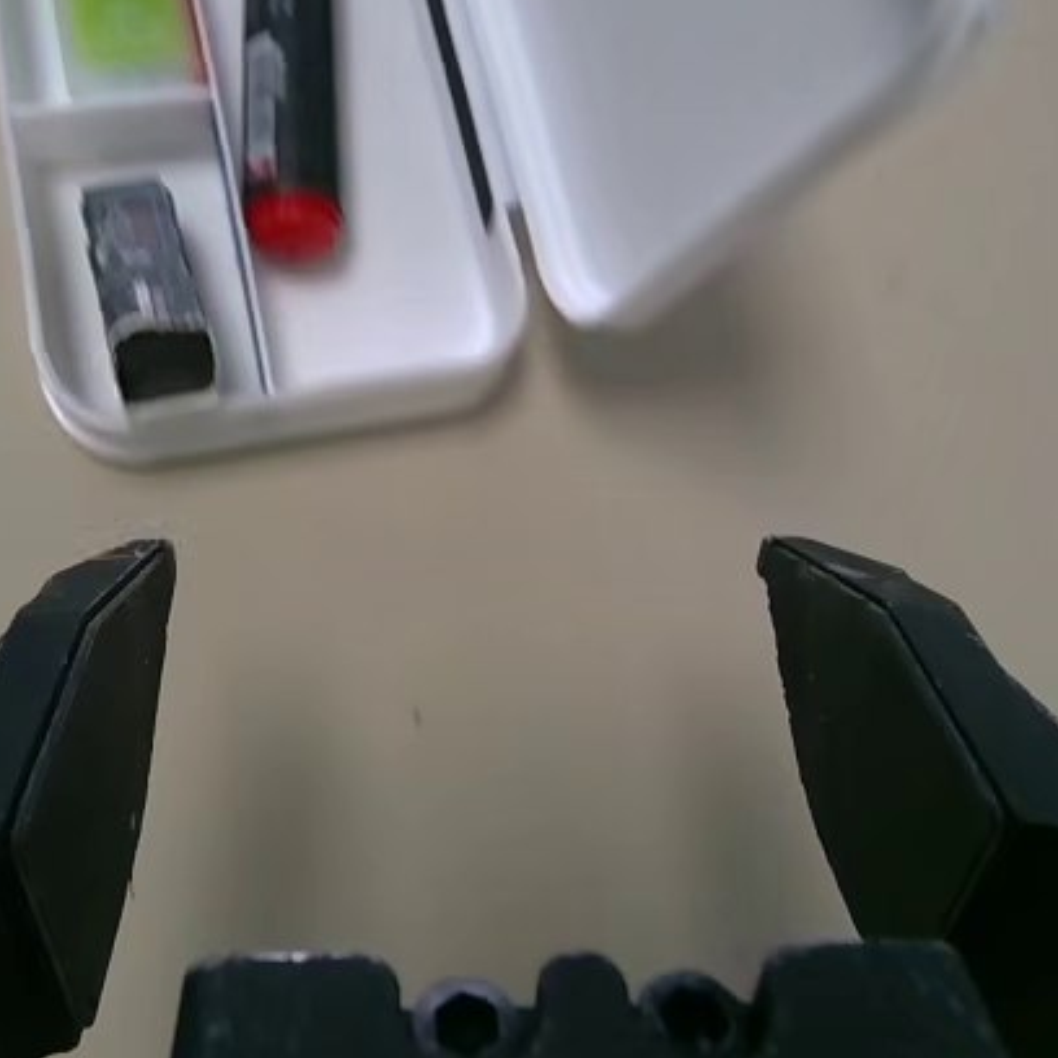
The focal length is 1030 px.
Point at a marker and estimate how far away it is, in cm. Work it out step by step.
Pixel: (286, 76)
Edge pixels: (245, 81), (335, 81)
Span in the image = 335 − 245 = 90 px
True span ≈ 1.7 cm
Depth = focal length × true span / span in the image = 1030 × 1.7 / 90 = 19.5 cm
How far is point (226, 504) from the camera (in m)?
0.182
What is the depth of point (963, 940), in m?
0.084
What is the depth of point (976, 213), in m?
0.218
